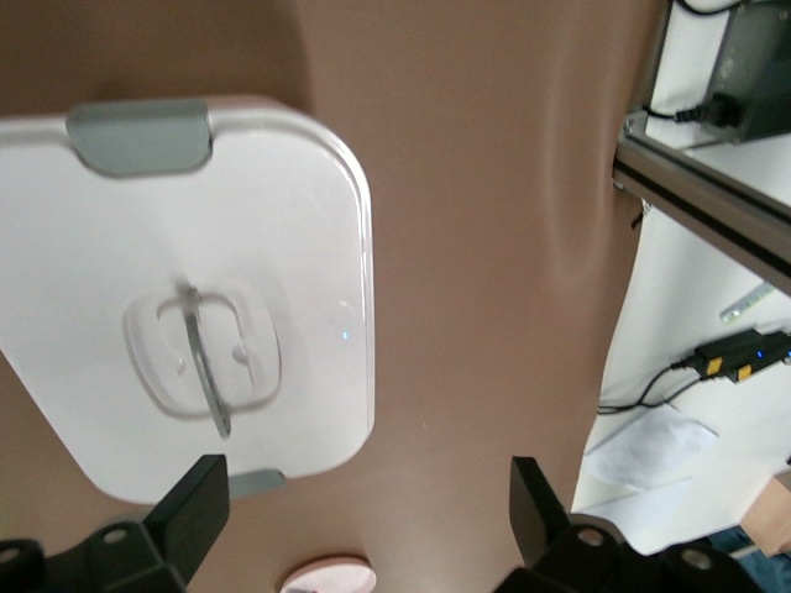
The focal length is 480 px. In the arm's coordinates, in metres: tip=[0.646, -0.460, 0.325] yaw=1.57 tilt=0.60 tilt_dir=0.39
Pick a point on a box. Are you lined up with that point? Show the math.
Box: pixel (296, 247)
Going straight down, the gripper lands at: (309, 242)
Gap right in the image ≈ -0.008 m
Gap up in the image ≈ -0.002 m
Image right, in the arm's axes = (cos(yaw), sin(yaw)) = (cos(1.57), sin(1.57)) = (0.001, 1.000)
Image up, in the arm's axes = (-sin(yaw), cos(yaw)) = (-1.000, 0.001)
Move = gap right · image right + gap up · image up = -0.008 · (0.001, 1.000) + (-0.002) · (-1.000, 0.001) = (0.002, -0.008) m
Target = tip + move = (0.646, -0.460) + (0.002, -0.008) = (0.648, -0.468) m
Distance to move = √(0.002² + (-0.008)²) = 0.008 m
Lined up (within 0.02 m)? 0.008 < 0.02, so yes
